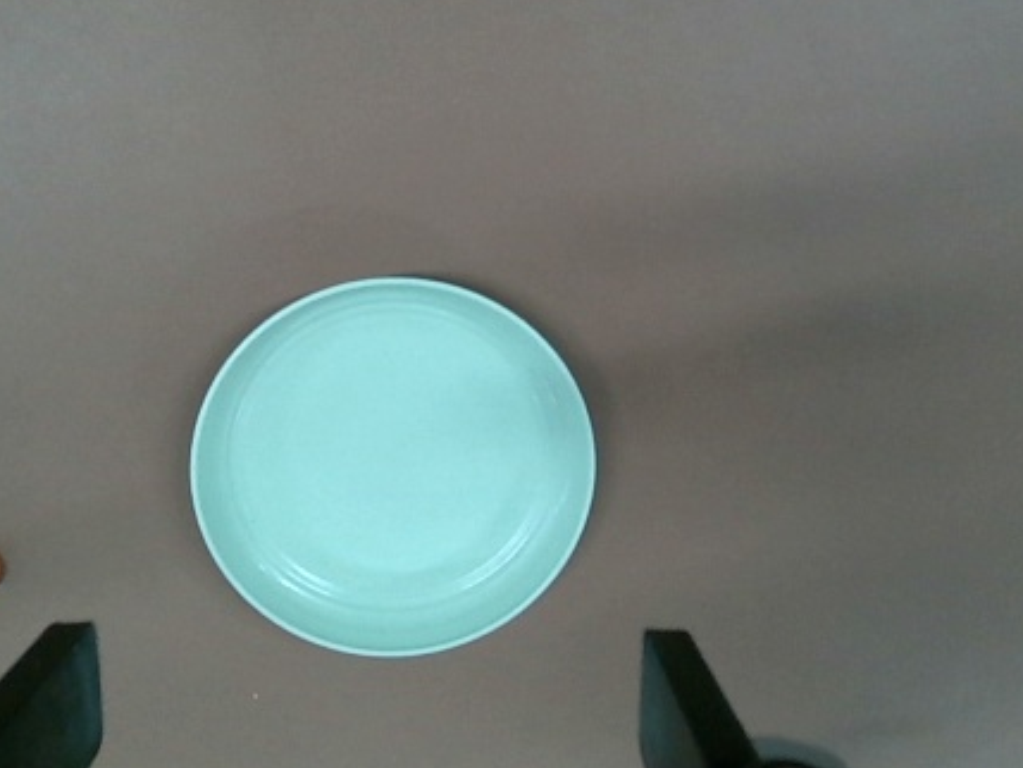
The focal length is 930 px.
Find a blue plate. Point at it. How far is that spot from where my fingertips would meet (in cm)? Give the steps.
Where the fingertips would meet: pixel (379, 649), depth: about 16.4 cm
Blue plate: pixel (394, 447), depth: about 47.5 cm
Ahead = object depth - fingertip depth = 47.5 - 16.4 = 31.1 cm
Right of the fingertips: about -1.2 cm
Down from the fingertips: about 0.9 cm
Total distance = sqrt(ahead^2 + right^2 + down^2) = sqrt(31.1^2 + (-1.2)^2 + 0.9^2) = 31.1 cm
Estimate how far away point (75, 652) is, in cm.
13.8
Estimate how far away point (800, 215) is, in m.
0.461
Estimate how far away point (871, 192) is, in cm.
46.1
